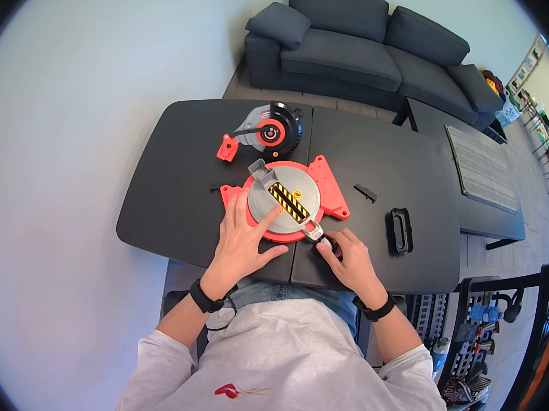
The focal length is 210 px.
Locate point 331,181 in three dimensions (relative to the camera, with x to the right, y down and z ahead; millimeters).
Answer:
(122, -51, 443)

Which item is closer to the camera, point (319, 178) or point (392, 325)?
point (392, 325)

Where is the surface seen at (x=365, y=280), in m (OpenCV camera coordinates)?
(0.164, 0.134, 0.335)

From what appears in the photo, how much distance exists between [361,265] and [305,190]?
18.7cm

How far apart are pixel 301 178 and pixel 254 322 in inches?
12.48

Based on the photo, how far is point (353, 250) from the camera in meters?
0.351

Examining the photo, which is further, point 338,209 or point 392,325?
point 338,209

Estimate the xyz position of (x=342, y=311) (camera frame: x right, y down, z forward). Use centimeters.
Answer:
(16.6, 25.6, 44.7)

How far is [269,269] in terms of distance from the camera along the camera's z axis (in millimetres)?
441

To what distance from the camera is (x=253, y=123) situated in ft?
1.455

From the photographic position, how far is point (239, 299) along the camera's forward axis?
452 millimetres

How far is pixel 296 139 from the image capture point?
0.463 metres

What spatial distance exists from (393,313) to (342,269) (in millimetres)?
138

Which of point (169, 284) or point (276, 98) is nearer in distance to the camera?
point (169, 284)

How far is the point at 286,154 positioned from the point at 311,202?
0.443ft

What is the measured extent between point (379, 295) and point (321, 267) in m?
0.140

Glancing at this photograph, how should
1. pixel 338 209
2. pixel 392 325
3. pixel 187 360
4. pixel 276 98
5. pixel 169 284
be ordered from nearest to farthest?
pixel 187 360, pixel 392 325, pixel 338 209, pixel 169 284, pixel 276 98

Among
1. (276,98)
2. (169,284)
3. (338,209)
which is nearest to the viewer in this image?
(338,209)

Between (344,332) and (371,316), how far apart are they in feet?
0.303

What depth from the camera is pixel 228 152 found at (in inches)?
18.76

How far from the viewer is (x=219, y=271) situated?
328 mm

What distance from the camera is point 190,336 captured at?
1.008 feet

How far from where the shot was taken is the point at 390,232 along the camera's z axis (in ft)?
1.425
